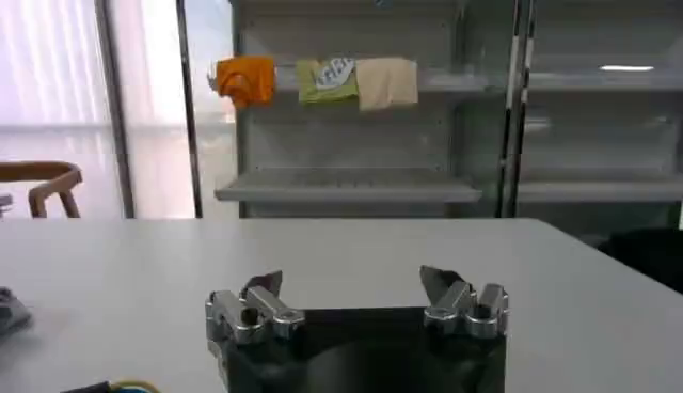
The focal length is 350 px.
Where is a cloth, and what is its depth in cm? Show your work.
Position in the image: (385, 75)
Edge pixels: (358, 85), (416, 81)
Apparent size = √((416 - 358)² + (85 - 81)²) = 58 px
True size ≈ 18.5 cm
Depth = focal length × true size / apparent size = 350 × 18.5 / 58 = 111.6 cm
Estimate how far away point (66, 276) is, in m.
0.427
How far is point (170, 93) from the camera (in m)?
1.712
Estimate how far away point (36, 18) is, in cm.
167.7
